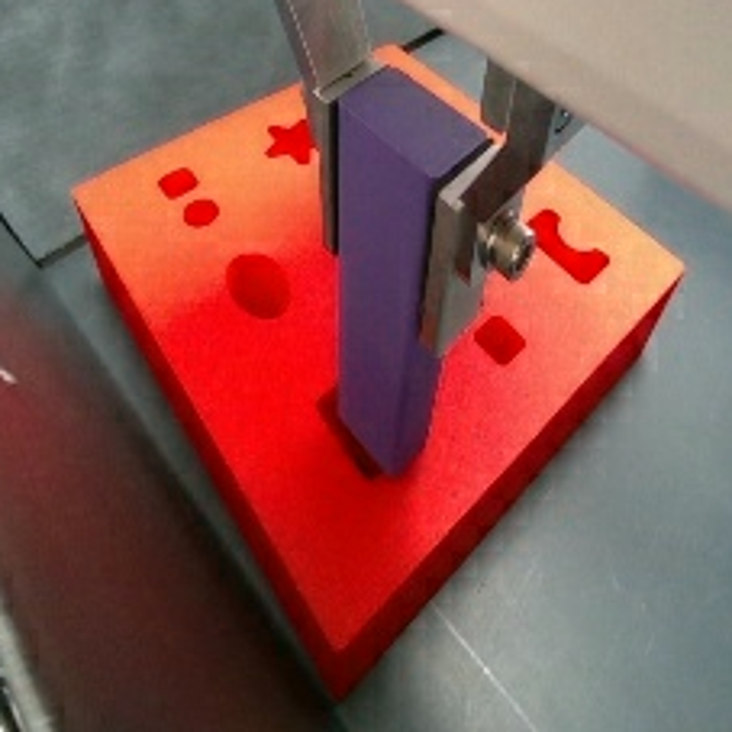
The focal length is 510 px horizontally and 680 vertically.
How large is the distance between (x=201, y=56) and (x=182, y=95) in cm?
2.7

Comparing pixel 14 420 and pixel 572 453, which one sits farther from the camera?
pixel 572 453

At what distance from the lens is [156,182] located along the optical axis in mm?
272

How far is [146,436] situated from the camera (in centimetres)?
24.5

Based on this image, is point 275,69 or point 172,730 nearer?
point 172,730

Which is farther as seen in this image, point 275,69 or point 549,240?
point 275,69

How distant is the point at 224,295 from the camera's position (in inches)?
9.17

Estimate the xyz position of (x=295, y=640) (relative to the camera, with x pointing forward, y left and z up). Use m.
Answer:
(0.206, 0.029, -0.085)

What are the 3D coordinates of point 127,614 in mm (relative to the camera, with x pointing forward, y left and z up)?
(96, 46, -36)

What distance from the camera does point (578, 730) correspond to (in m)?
0.196

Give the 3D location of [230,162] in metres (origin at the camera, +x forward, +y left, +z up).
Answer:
(0.283, 0.076, 0.085)

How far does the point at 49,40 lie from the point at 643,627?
1.312 ft

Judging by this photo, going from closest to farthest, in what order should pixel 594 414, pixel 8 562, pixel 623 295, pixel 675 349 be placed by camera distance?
pixel 8 562
pixel 623 295
pixel 594 414
pixel 675 349

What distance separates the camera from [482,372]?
8.57 inches

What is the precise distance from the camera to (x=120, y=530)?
0.126 metres

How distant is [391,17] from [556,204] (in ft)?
0.839

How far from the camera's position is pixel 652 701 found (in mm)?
202

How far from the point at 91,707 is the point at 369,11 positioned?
1.515 feet

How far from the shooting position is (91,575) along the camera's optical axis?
94 millimetres

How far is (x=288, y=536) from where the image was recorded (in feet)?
0.579

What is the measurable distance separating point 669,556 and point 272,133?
273 mm

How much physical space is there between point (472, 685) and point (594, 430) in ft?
0.410

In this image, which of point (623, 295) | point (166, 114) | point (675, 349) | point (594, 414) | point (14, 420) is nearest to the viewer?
point (14, 420)
